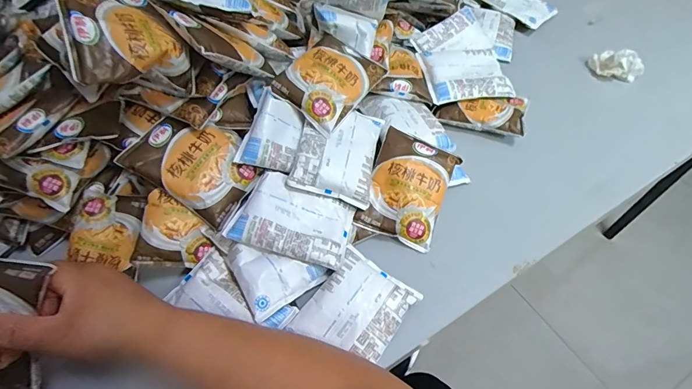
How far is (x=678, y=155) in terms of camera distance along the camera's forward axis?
1.677 feet

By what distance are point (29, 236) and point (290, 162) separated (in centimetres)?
33.3

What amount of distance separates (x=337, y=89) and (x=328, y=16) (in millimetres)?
109

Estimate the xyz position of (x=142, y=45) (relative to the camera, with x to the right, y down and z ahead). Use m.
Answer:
(-0.191, -0.140, 0.365)

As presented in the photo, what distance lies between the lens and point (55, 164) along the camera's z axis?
0.431 m

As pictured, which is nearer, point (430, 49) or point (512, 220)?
point (512, 220)

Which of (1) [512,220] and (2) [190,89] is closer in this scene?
(2) [190,89]

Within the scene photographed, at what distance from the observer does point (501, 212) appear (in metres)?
0.495

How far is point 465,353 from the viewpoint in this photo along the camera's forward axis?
1183 mm

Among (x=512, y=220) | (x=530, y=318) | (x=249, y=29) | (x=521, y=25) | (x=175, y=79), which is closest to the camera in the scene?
(x=175, y=79)

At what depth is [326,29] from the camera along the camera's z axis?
1.646 feet

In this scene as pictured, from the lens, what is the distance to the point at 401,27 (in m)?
0.601

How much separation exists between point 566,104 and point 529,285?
0.921 m

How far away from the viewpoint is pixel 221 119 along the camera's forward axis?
1.500 feet

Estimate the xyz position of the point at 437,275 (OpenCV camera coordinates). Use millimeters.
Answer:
(103, 92, 441)

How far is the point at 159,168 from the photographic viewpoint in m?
0.411

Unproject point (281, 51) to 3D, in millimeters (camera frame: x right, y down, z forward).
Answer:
(-80, -176, 479)

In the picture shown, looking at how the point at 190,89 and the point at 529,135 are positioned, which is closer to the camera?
the point at 190,89

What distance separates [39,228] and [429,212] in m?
0.471

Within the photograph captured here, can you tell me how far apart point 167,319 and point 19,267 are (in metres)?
0.127

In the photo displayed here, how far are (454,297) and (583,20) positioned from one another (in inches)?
23.26

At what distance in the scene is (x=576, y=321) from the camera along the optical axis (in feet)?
4.067

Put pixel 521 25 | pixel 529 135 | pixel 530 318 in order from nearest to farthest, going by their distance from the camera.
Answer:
pixel 529 135 → pixel 521 25 → pixel 530 318
